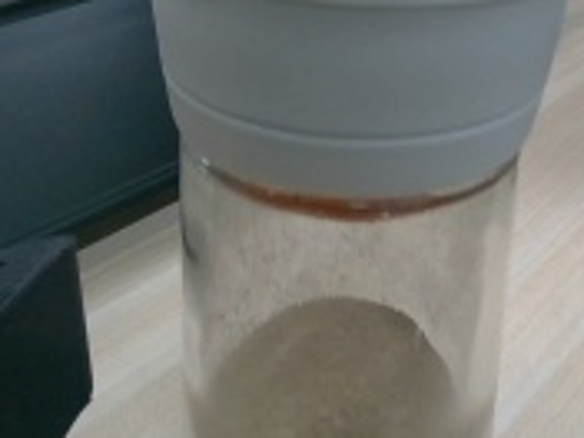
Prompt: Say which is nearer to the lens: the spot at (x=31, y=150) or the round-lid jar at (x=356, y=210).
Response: Should be the round-lid jar at (x=356, y=210).

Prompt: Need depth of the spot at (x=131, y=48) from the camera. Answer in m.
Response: 0.361 m or so.

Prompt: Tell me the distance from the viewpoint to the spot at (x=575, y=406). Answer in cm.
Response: Roughly 17.6 cm.

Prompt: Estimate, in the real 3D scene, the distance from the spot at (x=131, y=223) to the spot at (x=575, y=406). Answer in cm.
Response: Roughly 15.0 cm.

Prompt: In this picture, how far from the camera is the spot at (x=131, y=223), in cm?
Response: 24.6 cm or so.

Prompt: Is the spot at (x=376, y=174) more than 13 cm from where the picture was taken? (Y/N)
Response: N.

